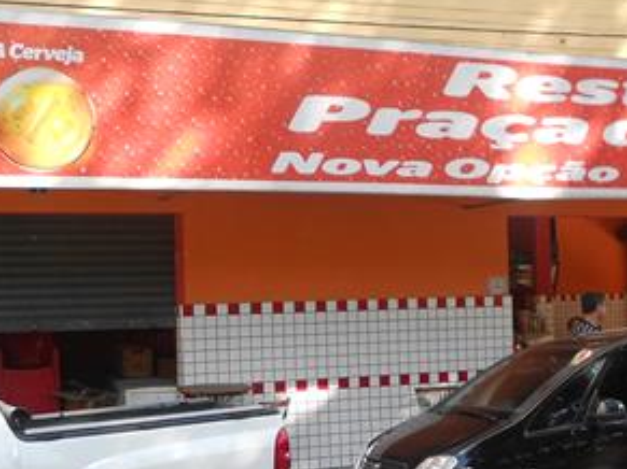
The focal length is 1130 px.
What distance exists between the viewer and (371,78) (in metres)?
9.39

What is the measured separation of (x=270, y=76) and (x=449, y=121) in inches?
63.7

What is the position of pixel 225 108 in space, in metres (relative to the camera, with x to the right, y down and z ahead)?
(-0.68, -0.98, 8.89)

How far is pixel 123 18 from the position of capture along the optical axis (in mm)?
8558

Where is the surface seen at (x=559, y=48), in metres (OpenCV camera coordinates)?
(2.57, -1.95, 11.73)

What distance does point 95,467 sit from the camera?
6.65 meters

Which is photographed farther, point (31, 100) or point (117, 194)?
point (117, 194)

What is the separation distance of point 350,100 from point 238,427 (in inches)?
130

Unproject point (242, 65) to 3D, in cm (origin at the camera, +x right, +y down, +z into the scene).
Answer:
(-55, -133, 898)

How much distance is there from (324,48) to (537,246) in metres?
7.32

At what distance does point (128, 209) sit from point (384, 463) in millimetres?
3767

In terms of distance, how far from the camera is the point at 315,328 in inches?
432

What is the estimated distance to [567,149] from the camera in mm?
10055

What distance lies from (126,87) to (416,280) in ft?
13.4

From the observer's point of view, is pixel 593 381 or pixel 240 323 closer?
pixel 593 381

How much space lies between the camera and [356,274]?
11.2 metres

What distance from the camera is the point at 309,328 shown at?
10960mm

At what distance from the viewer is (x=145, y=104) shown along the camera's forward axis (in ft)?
28.3

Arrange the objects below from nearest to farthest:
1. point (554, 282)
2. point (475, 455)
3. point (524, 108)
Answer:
point (475, 455) → point (524, 108) → point (554, 282)

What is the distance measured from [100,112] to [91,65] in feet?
1.15

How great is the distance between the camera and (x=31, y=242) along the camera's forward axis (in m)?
10.2

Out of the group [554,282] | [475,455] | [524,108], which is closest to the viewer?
[475,455]

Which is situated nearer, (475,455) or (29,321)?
(475,455)
